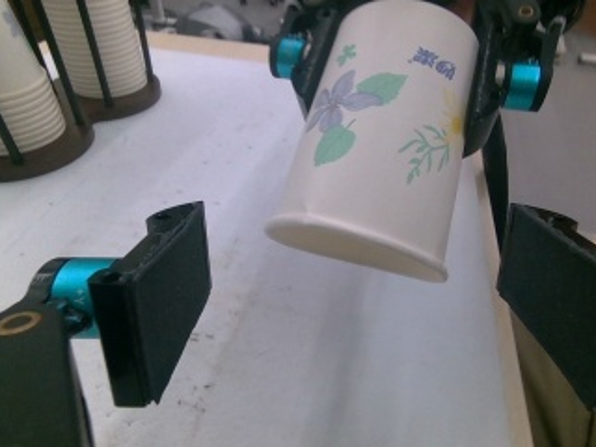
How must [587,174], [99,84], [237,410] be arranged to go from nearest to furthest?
1. [237,410]
2. [99,84]
3. [587,174]

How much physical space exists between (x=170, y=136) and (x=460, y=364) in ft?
0.982

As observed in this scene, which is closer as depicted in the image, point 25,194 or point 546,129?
point 25,194

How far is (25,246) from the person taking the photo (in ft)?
0.871

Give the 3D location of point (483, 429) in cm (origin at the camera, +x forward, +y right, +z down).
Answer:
(18.3, 8.7, 9.6)

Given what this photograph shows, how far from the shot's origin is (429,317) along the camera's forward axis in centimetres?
23.0

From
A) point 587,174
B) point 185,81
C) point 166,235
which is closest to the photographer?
point 166,235

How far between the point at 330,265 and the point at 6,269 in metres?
0.197

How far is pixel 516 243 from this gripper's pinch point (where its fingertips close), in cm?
4.2

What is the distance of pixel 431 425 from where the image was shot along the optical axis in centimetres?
18.5

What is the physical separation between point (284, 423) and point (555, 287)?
14.4 cm

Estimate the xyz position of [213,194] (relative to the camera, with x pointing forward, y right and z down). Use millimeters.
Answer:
(310, -64, -22)

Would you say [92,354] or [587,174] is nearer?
[92,354]

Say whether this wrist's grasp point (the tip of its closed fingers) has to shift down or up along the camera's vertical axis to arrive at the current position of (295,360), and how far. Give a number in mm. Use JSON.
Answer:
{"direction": "down", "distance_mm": 63}

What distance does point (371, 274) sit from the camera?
25.4 cm

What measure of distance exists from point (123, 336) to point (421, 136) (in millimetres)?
90

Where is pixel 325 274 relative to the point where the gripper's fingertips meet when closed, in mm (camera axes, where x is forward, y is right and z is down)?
(140, 2, 25)

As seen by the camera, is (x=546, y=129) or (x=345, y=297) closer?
(x=345, y=297)

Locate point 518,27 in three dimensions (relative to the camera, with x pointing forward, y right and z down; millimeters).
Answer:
(134, 75, -67)

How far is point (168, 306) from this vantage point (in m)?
0.084

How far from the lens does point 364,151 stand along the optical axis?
112 mm

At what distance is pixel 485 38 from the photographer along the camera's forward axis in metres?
0.133

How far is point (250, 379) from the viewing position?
0.662 ft

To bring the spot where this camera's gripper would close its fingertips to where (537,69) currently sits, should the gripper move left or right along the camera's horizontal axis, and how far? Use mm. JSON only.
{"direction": "right", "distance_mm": 64}

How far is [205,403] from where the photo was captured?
19.2 cm

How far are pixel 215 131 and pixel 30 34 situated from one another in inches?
6.42

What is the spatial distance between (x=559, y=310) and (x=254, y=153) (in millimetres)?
299
